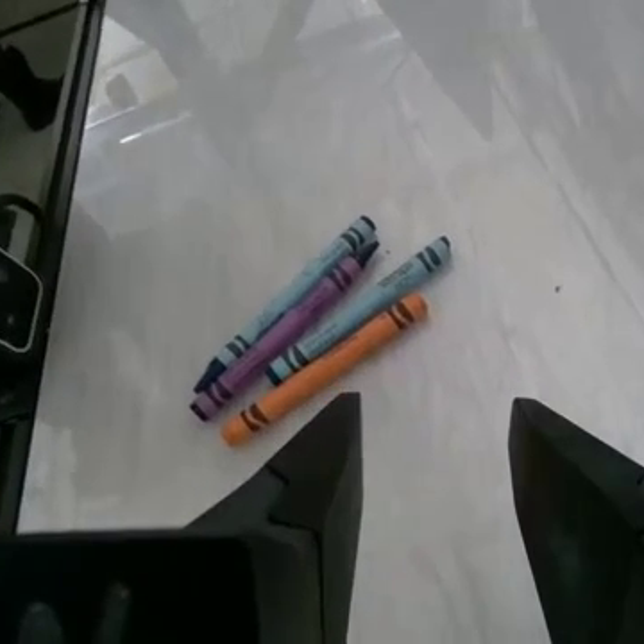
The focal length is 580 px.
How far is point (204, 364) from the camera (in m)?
0.220
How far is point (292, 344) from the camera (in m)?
0.216
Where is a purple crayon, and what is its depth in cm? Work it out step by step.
Pixel: (299, 319)
Edge pixels: (196, 415), (376, 245)
Span in the image = sqrt((376 - 196)^2 + (415 - 245)^2) = 248 px
Real span ≈ 9.2 cm
Depth = focal length * real span / span in the image = 580 * 9.2 / 248 = 21.5 cm
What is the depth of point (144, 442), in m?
0.208
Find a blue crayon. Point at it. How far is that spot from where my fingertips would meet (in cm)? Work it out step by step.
Where the fingertips would meet: at (437, 423), depth ≈ 10.9 cm
Blue crayon: at (360, 235), depth ≈ 22.7 cm
Ahead = object depth - fingertip depth = 22.7 - 10.9 = 11.8 cm
Right of the fingertips ≈ -1.9 cm
Down from the fingertips ≈ -5.3 cm
Straight-line distance = sqrt(ahead^2 + right^2 + down^2) = sqrt(11.8^2 + (-1.9)^2 + (-5.3)^2) = 13.1 cm
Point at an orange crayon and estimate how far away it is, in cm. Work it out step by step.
Pixel: (406, 312)
Edge pixels: (226, 439), (422, 301)
Span in the image = sqrt((422 - 226)^2 + (439 - 301)^2) = 240 px
Real span ≈ 8.2 cm
Depth = focal length * real span / span in the image = 580 * 8.2 / 240 = 19.8 cm
